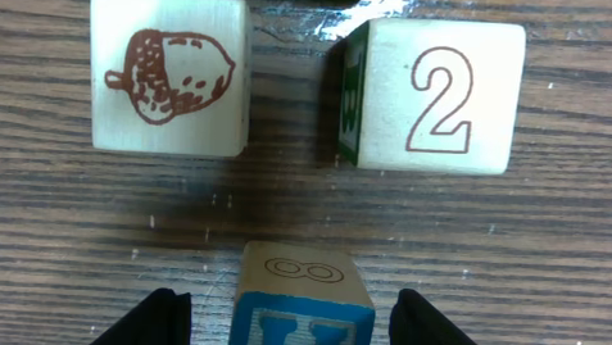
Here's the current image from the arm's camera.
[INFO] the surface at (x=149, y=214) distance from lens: 11.2 cm.
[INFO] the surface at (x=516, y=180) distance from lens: 11.8 cm.
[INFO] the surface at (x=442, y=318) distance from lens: 7.8 cm.
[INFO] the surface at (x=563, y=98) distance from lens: 11.5 cm.
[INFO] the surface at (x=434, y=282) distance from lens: 12.2 cm.
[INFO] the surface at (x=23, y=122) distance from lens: 10.5 cm.
